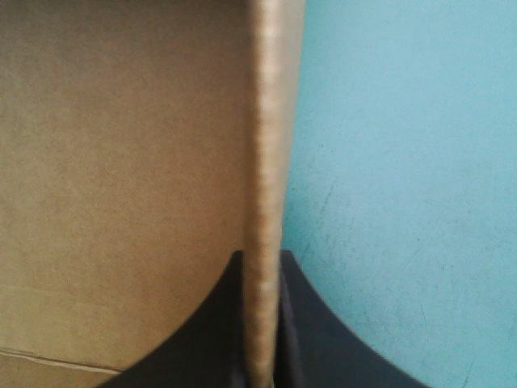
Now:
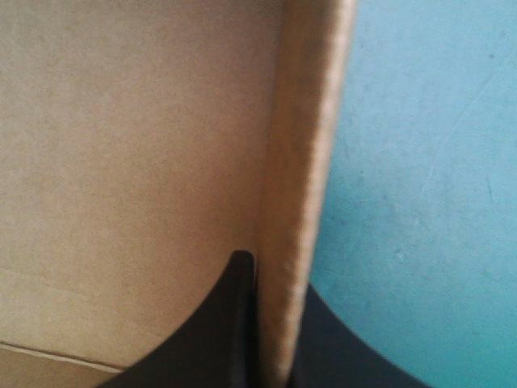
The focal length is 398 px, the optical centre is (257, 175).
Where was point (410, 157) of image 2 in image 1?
[385, 287]
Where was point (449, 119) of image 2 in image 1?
[405, 268]
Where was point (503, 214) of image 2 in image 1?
[438, 325]
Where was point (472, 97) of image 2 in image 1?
[416, 258]
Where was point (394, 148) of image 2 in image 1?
[376, 281]
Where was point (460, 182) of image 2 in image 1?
[413, 303]
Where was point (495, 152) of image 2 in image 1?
[431, 288]
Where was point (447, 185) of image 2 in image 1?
[406, 305]
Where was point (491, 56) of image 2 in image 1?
[424, 238]
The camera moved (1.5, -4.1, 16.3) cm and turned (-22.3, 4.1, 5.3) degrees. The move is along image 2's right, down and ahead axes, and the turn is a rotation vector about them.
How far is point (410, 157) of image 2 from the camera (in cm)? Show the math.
Match in image 1: (385, 287)
Lens distortion: small
Without the rotation = (385, 287) rotated by (22.3, -4.1, -5.3) degrees = (353, 118)
Shift in x = 353 - 410 = -57 px
Pixels from centre = 353 - 257 = 96 px
Depth = (focal length · move right - pixels from centre · move ahead) / shift = (398 · 1.5 - 96 · 16.3) / (-57) = (597 - 1564.8) / (-57) = -967.8 / (-57) = 17.0 cm
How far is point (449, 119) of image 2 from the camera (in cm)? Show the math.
Match in image 1: (405, 268)
Lens distortion: small
Without the rotation = (405, 268) rotated by (22.3, -4.1, -5.3) degrees = (373, 98)
Shift in x = 373 - 449 = -76 px
Pixels from centre = 373 - 257 = 116 px
Depth = (focal length · move right - pixels from centre · move ahead) / shift = (398 · 1.5 - 116 · 16.3) / (-76) = (597 - 1890.8) / (-76) = -1293.8 / (-76) = 17.0 cm
